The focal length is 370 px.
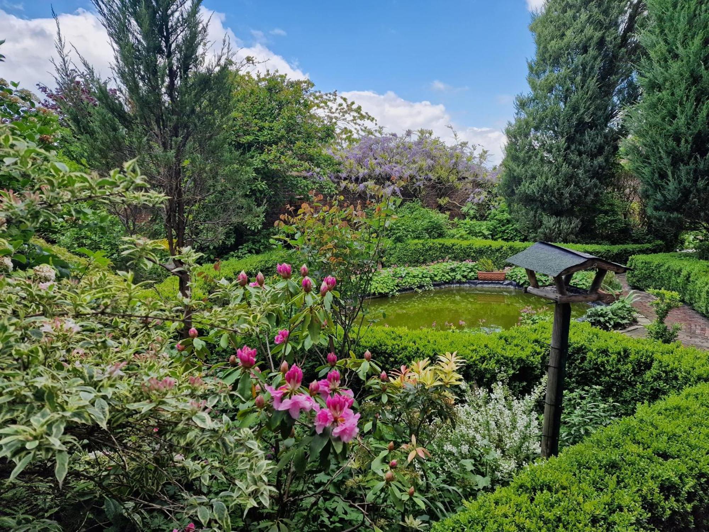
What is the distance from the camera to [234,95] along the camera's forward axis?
325 inches

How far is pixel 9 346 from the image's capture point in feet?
3.71

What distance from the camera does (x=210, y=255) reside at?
10.0m

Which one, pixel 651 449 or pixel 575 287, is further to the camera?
pixel 575 287

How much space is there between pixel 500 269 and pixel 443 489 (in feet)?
30.1

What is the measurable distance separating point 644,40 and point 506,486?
10.3 m

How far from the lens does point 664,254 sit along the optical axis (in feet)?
30.0

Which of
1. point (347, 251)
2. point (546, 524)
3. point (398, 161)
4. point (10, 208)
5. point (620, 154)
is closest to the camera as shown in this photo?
point (10, 208)

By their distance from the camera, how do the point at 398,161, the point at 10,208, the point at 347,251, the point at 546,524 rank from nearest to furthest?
the point at 10,208 → the point at 546,524 → the point at 347,251 → the point at 398,161

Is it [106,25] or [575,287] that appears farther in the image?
[575,287]

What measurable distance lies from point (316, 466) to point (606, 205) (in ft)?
44.7

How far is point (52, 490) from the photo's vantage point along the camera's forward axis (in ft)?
5.63

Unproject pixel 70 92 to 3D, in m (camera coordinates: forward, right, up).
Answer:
(4.67, -3.57, 2.18)

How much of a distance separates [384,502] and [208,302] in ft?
4.77

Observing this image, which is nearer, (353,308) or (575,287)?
(353,308)

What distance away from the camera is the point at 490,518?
5.40ft

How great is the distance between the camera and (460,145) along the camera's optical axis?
15039 millimetres

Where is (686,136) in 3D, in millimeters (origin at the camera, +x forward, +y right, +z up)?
(7691, 6876, 2681)

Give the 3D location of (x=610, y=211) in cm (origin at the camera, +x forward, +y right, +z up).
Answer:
(1230, 849, 179)

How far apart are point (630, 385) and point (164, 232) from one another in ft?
29.7

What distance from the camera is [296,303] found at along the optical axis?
1.73 metres

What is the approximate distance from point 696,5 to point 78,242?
1407 centimetres

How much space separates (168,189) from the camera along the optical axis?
472cm
